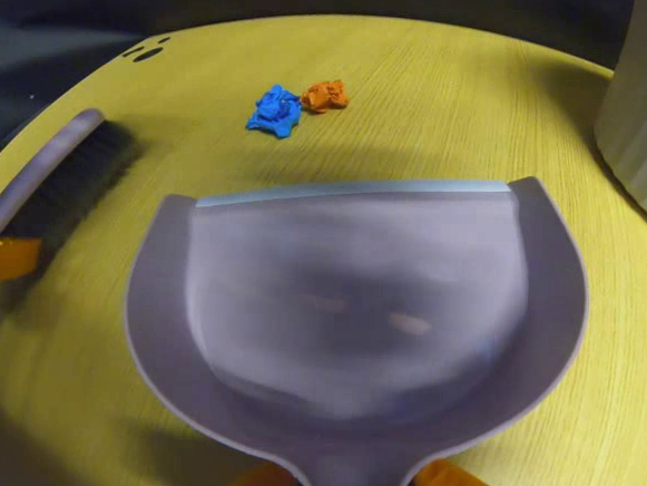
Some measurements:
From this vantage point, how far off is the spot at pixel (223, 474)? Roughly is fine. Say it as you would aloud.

fourteen centimetres

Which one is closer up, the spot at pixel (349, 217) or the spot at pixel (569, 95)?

the spot at pixel (349, 217)

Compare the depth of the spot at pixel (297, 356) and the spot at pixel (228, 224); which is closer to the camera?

the spot at pixel (297, 356)

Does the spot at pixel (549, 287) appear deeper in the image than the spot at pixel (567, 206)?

no

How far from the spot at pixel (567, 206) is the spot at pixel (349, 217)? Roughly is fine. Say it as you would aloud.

fifteen centimetres

